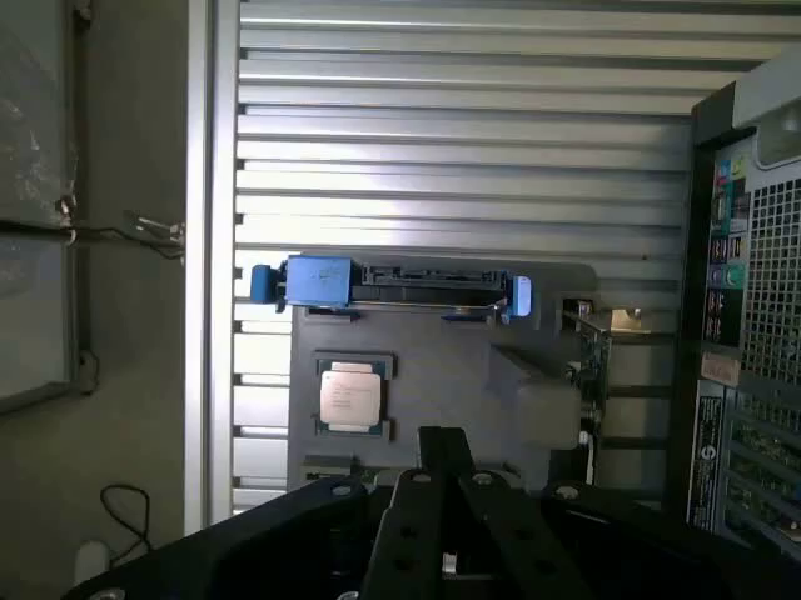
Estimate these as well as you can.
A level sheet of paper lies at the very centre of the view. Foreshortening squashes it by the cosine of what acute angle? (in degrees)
2
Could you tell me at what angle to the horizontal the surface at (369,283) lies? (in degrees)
9
